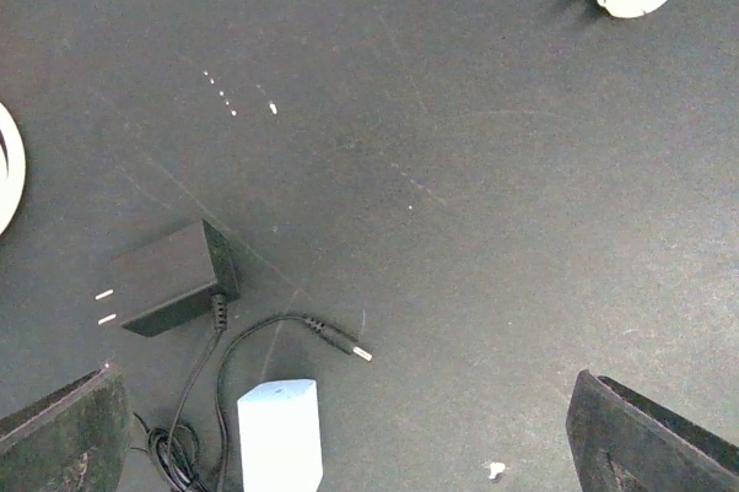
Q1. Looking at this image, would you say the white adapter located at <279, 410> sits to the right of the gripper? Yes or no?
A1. no

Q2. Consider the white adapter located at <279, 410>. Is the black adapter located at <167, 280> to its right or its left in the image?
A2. left

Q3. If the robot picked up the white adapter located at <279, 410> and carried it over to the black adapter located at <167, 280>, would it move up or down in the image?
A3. up

